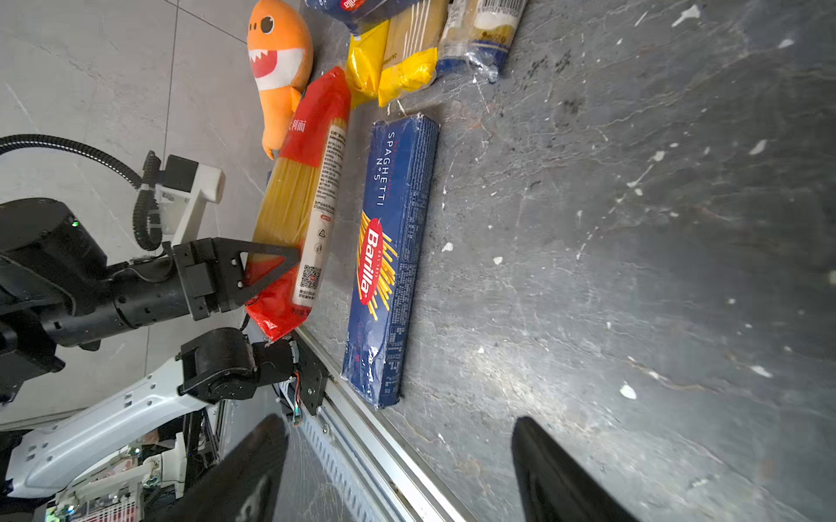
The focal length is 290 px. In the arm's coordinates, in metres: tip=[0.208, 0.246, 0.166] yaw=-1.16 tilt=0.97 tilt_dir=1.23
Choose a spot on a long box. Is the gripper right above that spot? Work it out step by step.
Long box: pixel (402, 155)
Spot straight below the gripper: (562, 360)
Gap right in the image ≈ -0.115 m
Gap up in the image ≈ 0.168 m
Image right, in the arm's axes = (cos(yaw), sin(yaw)) = (cos(-1.16), sin(-1.16)) = (0.399, -0.917)
Image up, in the arm's axes = (-sin(yaw), cos(yaw)) = (0.917, 0.399)
Move = gap right × image right + gap up × image up = -0.115 × (0.399, -0.917) + 0.168 × (0.917, 0.399) = (0.108, 0.172) m
Target = tip + move = (0.208, 0.246) + (0.108, 0.172) = (0.316, 0.418) m
Length of the move = √(0.108² + 0.172²) = 0.203 m
Lined up (within 0.02 m)? 0.203 ≥ 0.02, so no
